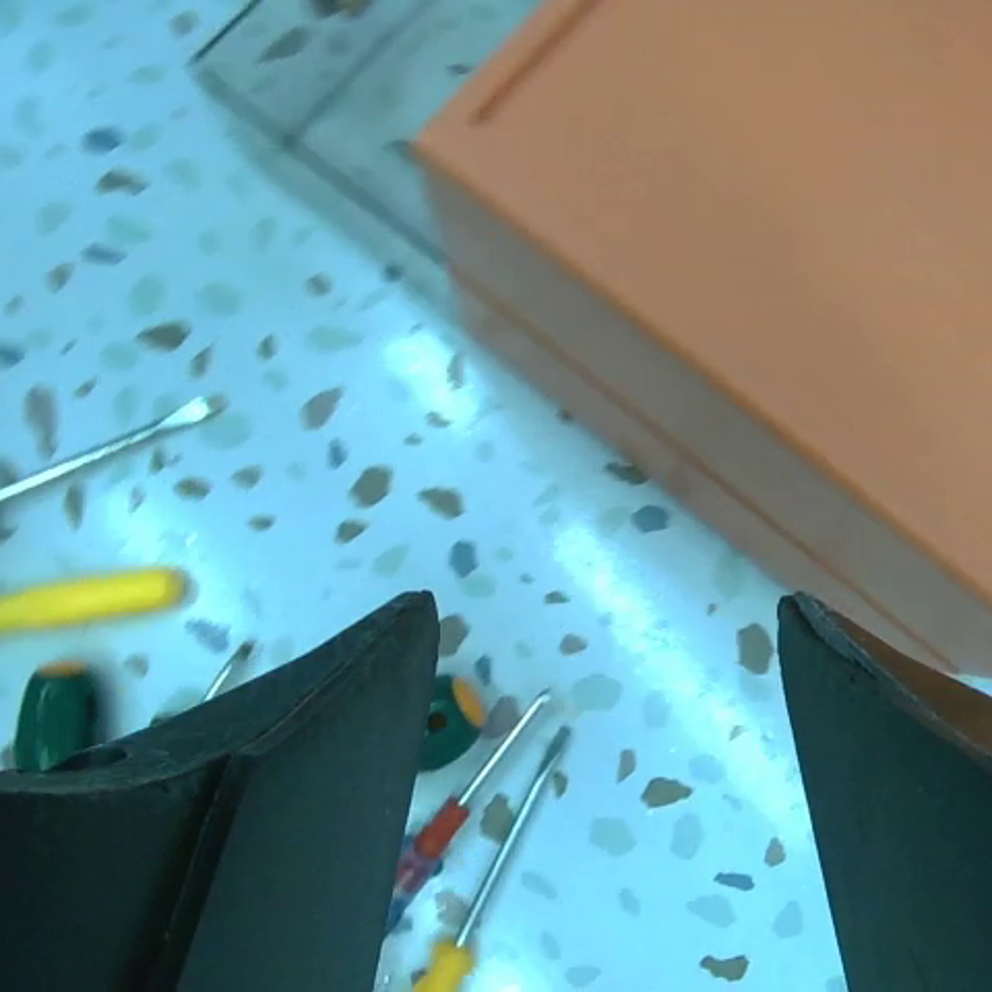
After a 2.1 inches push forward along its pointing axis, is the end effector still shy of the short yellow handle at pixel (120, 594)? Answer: yes
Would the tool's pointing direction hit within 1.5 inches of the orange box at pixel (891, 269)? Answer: no
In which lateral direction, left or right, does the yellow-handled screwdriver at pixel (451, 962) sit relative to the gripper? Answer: left
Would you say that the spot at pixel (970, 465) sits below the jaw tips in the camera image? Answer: no
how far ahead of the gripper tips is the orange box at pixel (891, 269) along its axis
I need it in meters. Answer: 0.11
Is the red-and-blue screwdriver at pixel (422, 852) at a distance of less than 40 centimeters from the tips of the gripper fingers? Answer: yes
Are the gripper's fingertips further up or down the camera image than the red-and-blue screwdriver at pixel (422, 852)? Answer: up
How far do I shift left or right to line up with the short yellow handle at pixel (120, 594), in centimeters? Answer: left 19
